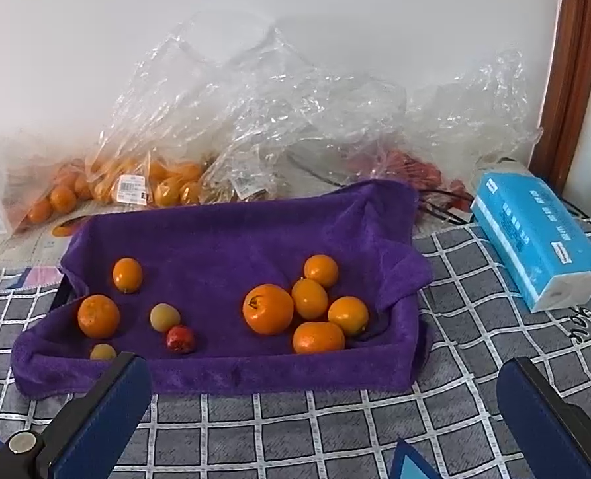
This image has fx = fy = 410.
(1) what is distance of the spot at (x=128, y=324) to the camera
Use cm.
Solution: about 36 centimetres
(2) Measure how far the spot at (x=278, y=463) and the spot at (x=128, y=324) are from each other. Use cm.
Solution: about 19 centimetres
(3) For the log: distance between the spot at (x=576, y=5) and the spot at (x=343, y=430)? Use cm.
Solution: about 63 centimetres
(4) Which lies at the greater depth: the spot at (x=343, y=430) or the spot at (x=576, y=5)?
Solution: the spot at (x=576, y=5)
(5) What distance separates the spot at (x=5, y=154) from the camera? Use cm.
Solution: about 40 centimetres
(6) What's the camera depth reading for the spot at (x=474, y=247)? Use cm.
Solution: about 40 centimetres
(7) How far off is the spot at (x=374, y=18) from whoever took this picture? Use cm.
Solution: about 48 centimetres
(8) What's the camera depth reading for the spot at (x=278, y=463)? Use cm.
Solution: about 26 centimetres
